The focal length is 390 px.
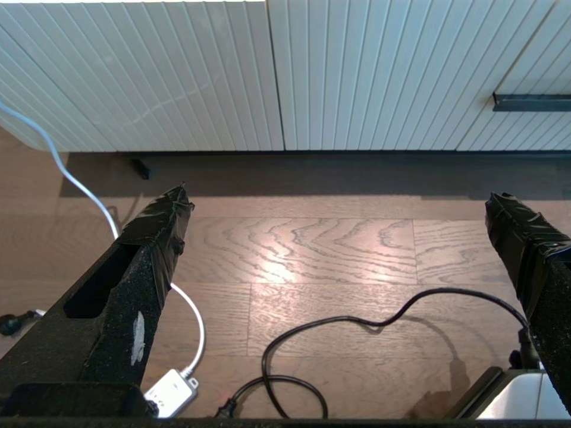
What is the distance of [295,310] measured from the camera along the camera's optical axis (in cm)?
73.3

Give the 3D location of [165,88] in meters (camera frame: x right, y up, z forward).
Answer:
(-0.165, 0.174, 0.545)

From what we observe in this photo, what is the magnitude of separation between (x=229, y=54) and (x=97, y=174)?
52.0 centimetres

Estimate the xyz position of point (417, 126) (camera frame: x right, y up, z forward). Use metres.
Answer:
(0.213, 0.141, 0.616)

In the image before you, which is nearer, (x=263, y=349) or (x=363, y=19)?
(x=363, y=19)

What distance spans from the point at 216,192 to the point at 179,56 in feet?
1.216

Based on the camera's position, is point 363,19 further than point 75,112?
No

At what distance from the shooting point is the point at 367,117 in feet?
1.960

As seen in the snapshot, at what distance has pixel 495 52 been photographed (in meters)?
0.467

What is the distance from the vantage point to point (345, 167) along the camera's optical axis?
0.823 meters

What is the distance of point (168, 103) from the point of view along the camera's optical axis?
1.888ft

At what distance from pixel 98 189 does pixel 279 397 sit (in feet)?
1.863

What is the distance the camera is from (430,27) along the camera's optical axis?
1.429ft

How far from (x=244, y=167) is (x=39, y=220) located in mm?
444

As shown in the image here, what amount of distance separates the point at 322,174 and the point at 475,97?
1.145 ft

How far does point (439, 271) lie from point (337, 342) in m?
0.240

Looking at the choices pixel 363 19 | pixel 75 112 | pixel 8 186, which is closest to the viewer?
pixel 363 19

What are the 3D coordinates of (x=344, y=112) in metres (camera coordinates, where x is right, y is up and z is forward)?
(0.091, 0.155, 0.590)

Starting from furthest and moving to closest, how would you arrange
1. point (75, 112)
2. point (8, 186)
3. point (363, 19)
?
point (8, 186) → point (75, 112) → point (363, 19)

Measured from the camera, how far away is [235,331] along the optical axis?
2.379 ft

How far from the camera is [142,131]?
2.124 ft

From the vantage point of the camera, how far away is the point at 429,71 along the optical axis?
1.644 ft
